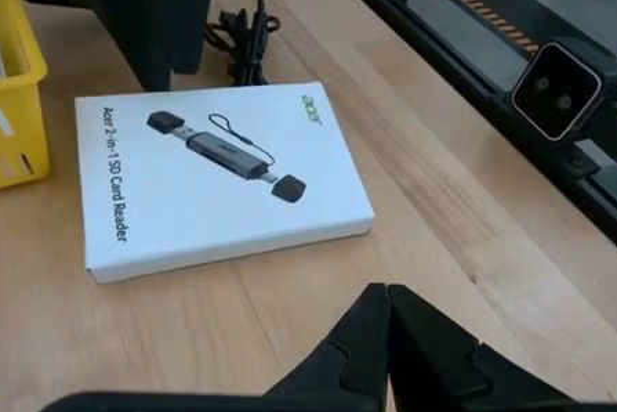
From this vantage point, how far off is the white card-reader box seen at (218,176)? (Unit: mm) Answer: Around 192 mm.
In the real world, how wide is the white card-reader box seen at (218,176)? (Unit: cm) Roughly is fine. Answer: About 12 cm across.
